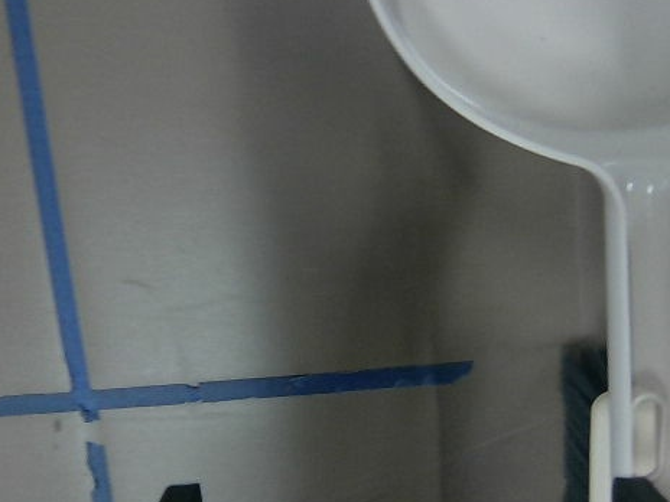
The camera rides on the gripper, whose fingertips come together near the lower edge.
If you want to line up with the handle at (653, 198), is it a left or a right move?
Right.
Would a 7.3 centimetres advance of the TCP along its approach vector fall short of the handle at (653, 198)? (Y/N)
Y.
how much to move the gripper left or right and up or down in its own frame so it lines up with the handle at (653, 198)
10.5 centimetres to the right and 6.9 centimetres up.
